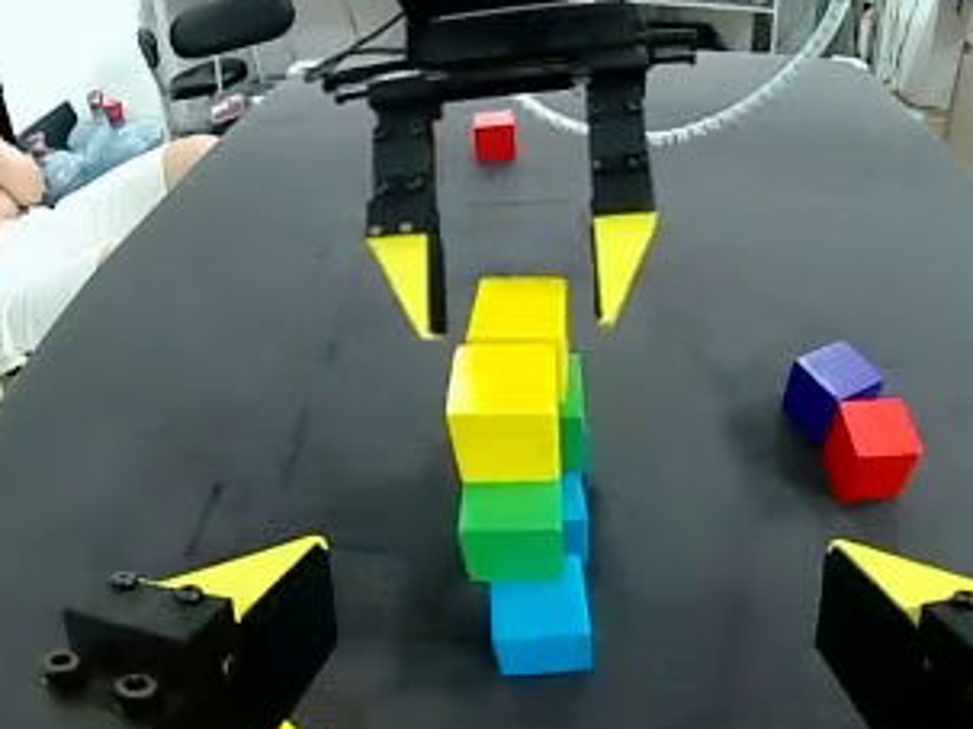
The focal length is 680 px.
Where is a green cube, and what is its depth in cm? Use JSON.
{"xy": [512, 521], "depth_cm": 18.8}
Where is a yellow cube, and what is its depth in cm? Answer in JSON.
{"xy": [502, 383], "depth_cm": 19.3}
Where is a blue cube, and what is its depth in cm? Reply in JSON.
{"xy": [537, 618], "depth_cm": 19.2}
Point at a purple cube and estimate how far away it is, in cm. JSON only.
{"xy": [833, 377], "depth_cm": 27.4}
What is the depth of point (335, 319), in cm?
35.9
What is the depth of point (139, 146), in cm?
163.9
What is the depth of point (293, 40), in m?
2.607
